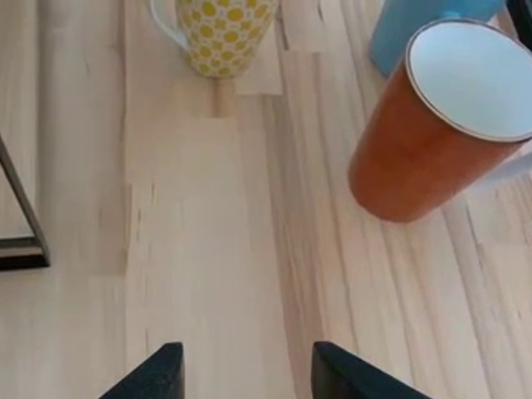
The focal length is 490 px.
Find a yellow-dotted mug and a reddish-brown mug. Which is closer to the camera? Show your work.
Yellow-dotted mug: pixel (219, 35), depth ~ 37.1 cm
Reddish-brown mug: pixel (464, 106), depth ~ 28.8 cm
Depths: 28.8 < 37.1
Closer: reddish-brown mug
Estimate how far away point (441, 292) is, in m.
0.374
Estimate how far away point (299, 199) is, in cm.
38.9
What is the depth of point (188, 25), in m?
0.381
